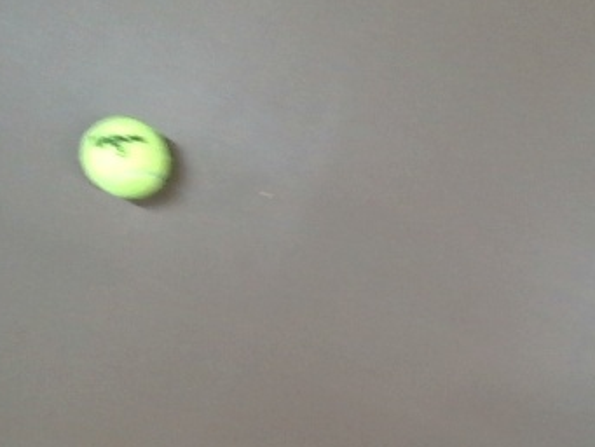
Operator: what is distance of pixel x=86, y=233 to the camera
In centimetres, please. Roughly is fine. Reply in plain English.
Robot: The z-distance from the camera to pixel x=86, y=233 is 66cm.
Operator: Estimate the distance between the camera and pixel x=377, y=68. In centimetres, please. Roughly is fine. Reply in plain English.
Robot: The depth at pixel x=377, y=68 is 63cm.
Operator: How far back from the lens is pixel x=161, y=173, in centimetres? Roughly is fine. Reply in plain English.
Robot: In this image, the depth of pixel x=161, y=173 is roughly 61cm.
Operator: How far does pixel x=581, y=355 sit from pixel x=555, y=271, in centimetres? Roughly is fine. Reply in plain English.
Robot: The vector from pixel x=555, y=271 to pixel x=581, y=355 has a length of 8cm.
Operator: How long would a straight line from pixel x=377, y=68 to pixel x=362, y=81 be, in centimetres? Roughly is fine. Reply in plain English.
Robot: The vector from pixel x=377, y=68 to pixel x=362, y=81 has a length of 2cm.
Operator: Is pixel x=581, y=355 nearer than 30cm to the camera or not? Yes or no?
Robot: no
